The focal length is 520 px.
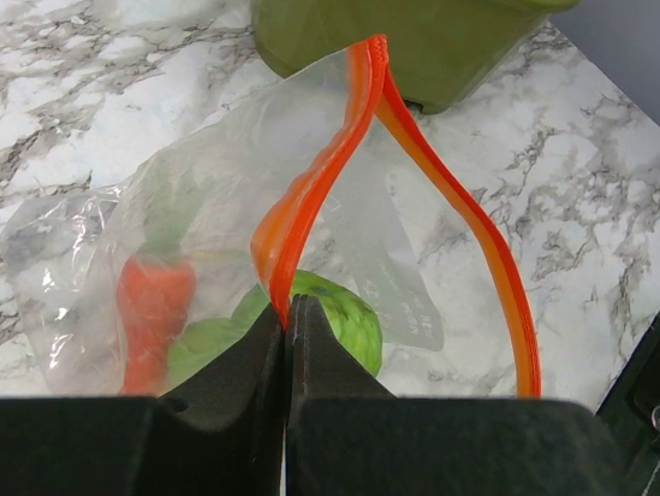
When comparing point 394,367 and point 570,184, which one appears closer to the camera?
point 394,367

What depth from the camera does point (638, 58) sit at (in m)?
0.68

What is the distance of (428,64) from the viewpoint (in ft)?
1.50

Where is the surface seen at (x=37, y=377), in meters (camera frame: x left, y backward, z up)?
(0.189, -0.331, -0.084)

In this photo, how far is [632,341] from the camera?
0.50 meters

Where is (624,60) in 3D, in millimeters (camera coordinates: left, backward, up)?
(-388, -687, 247)

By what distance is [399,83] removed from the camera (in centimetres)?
48.7

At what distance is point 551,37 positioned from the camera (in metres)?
0.67

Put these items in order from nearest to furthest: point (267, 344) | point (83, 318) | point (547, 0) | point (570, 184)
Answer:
point (267, 344) → point (83, 318) → point (547, 0) → point (570, 184)

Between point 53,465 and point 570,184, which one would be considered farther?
point 570,184

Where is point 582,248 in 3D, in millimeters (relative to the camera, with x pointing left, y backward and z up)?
(-255, -531, -1)

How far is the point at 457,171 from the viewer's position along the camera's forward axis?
519 millimetres

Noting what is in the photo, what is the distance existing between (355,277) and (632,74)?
1.716ft

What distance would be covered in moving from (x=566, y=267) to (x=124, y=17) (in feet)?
1.58

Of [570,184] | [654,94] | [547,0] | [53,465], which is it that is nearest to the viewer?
[53,465]

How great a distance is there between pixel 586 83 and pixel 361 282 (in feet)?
1.41

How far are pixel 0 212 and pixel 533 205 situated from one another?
1.555 feet

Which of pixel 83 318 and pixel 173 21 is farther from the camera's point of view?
pixel 173 21

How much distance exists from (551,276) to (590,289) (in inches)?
1.78

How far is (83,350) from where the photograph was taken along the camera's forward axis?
345mm

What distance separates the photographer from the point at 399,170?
496 mm

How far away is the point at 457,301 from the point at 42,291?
12.84 inches

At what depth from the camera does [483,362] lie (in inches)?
17.34
